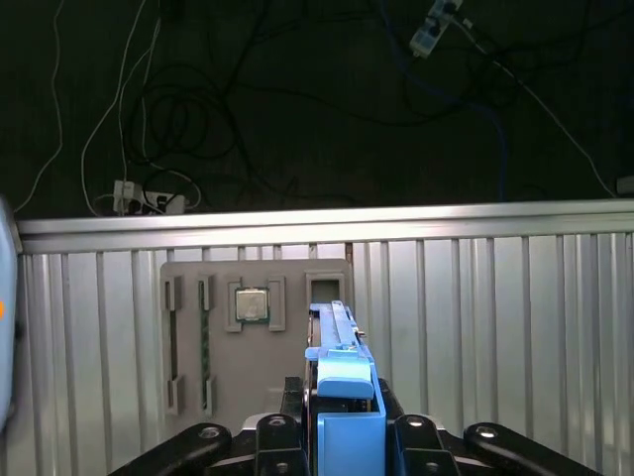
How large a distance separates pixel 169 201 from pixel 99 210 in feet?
0.80

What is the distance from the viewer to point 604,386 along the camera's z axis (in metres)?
0.44

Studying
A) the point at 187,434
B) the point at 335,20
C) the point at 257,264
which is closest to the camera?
the point at 187,434

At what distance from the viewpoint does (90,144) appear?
1.27 m

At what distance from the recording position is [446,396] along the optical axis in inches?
17.39

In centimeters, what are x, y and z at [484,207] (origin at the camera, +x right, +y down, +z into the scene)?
(18.8, -4.0, 43.7)

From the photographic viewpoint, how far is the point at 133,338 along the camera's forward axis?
437mm

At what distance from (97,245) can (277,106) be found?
3.128ft

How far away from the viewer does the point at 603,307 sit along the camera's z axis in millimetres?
443

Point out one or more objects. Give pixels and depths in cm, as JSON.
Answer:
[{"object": "grey fixture tray", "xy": [223, 342], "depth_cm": 42.9}, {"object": "disk", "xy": [337, 342], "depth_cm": 15.9}, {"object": "counter", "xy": [495, 317], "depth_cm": 44.2}, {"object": "square chip", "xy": [253, 304], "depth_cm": 41.8}]

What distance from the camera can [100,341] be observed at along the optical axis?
43.8cm

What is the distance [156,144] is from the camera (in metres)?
1.27

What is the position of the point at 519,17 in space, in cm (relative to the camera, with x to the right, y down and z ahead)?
(66.3, -73.9, 126.8)

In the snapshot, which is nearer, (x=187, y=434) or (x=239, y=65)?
(x=187, y=434)

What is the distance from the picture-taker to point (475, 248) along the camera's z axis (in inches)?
17.34

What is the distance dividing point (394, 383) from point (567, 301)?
0.22 metres

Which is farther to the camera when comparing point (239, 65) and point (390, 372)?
point (239, 65)

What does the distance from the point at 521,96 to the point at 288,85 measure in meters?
0.77
